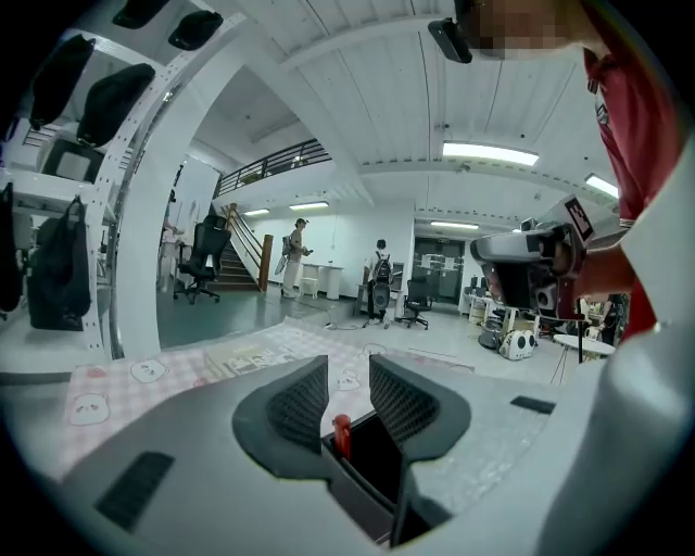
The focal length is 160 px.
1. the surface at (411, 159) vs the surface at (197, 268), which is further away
the surface at (411, 159)
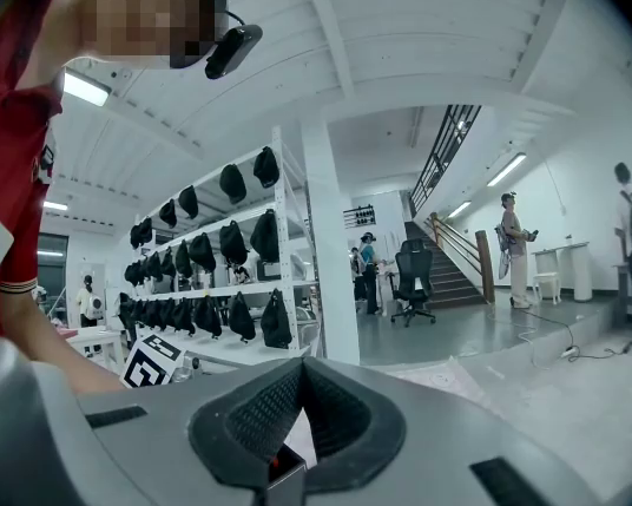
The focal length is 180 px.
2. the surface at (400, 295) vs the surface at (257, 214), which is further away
the surface at (400, 295)
